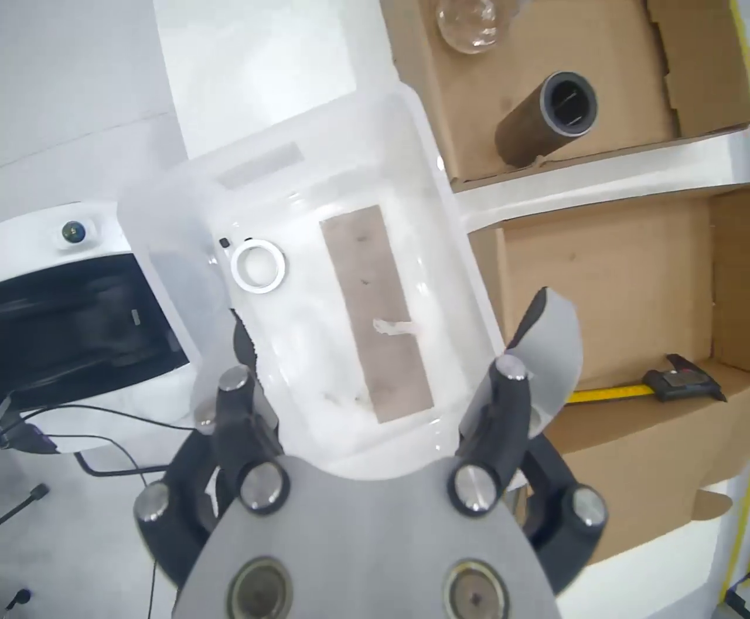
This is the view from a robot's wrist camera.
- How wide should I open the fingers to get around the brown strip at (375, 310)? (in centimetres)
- 5.8 cm.
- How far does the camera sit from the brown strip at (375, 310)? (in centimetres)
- 27.7 cm.
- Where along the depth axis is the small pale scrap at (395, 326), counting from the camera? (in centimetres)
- 28.1 cm.
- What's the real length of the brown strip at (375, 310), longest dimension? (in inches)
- 8.4 in.
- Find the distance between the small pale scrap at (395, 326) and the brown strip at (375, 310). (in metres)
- 0.026 m.
